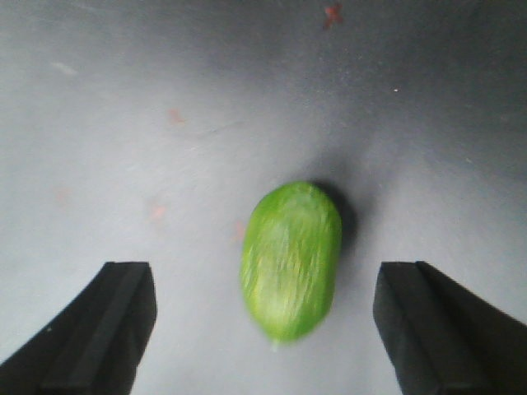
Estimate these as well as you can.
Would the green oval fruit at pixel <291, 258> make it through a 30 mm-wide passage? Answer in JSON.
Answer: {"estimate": false}
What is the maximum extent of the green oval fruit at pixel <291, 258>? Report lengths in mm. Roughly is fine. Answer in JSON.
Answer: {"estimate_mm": 84}
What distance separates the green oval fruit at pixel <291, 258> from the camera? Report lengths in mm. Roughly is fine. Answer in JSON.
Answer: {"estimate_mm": 197}
